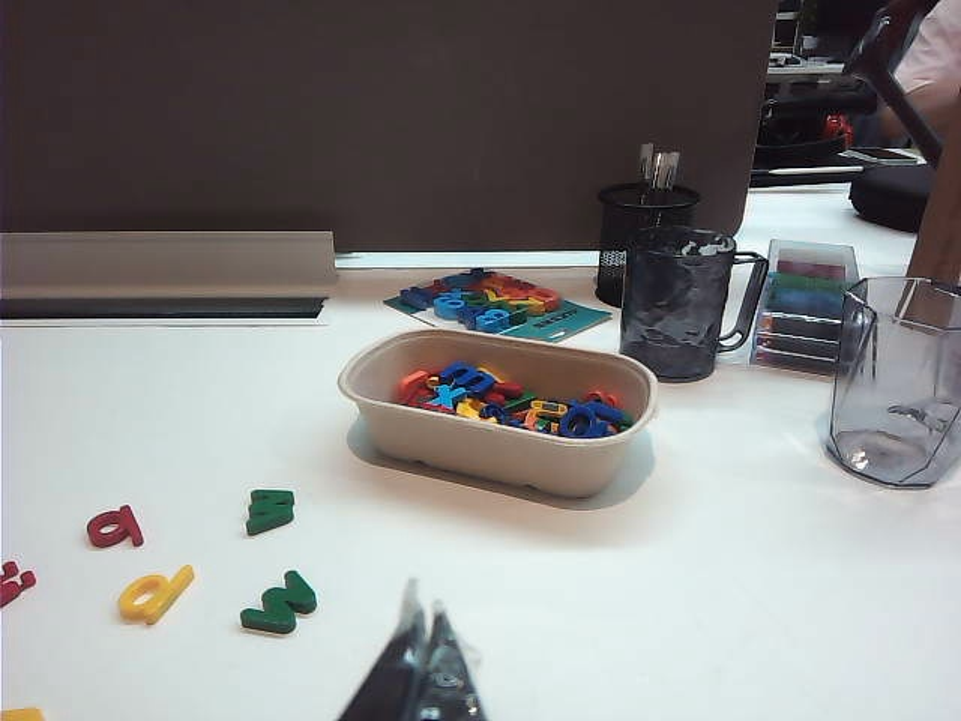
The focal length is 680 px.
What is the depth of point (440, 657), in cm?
8.5
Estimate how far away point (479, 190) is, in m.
0.691
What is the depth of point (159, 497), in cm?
38.4
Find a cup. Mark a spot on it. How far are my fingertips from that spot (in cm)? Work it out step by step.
Where the fingertips would meet: at (425, 624), depth: about 9.6 cm
Cup: at (679, 266), depth: about 46.1 cm
Forward = object depth - fingertip depth = 46.1 - 9.6 = 36.5 cm
Right of the fingertips: about 13.7 cm
Down from the fingertips: about -9.9 cm
Distance = sqrt(forward^2 + right^2 + down^2) = sqrt(36.5^2 + 13.7^2 + (-9.9)^2) = 40.2 cm
